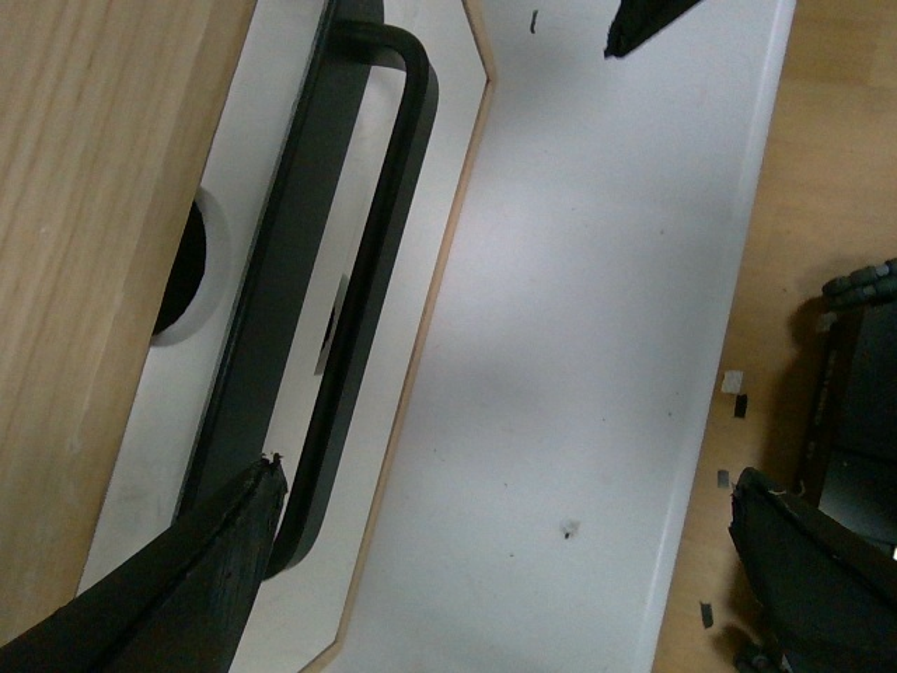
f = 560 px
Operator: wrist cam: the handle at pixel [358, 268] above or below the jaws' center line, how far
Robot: Shift 6 mm up to line up.
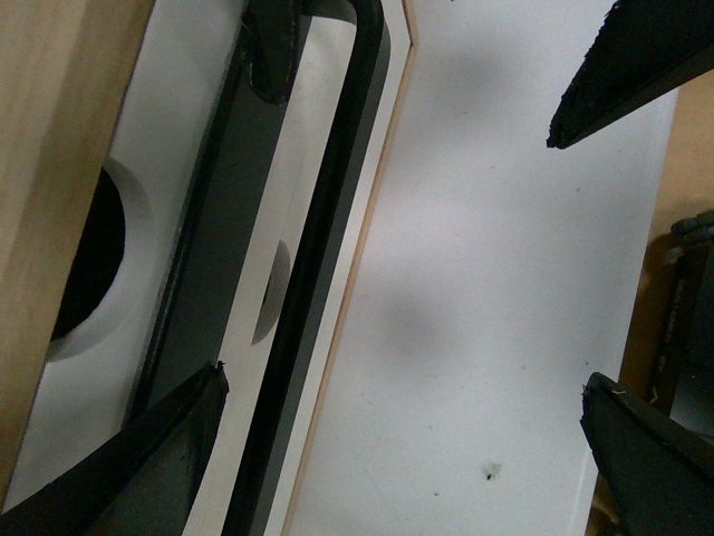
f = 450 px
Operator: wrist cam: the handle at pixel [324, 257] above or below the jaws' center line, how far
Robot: Shift 17 mm up to line up.
